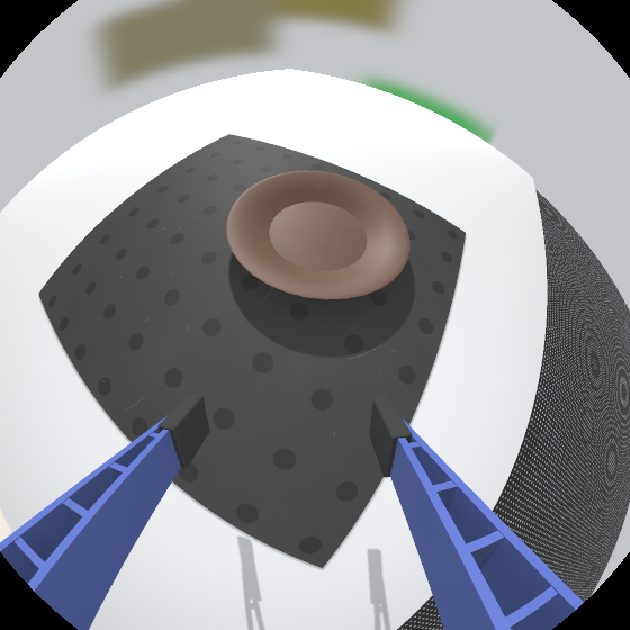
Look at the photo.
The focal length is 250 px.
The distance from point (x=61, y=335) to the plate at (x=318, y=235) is 236 mm.
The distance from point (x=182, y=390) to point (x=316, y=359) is 84 mm.
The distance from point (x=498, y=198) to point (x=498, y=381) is 323 mm.
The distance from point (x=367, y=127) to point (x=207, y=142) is 262 mm.
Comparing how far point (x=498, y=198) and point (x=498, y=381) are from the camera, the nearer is point (x=498, y=381).
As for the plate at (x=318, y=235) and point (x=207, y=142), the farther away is point (x=207, y=142).
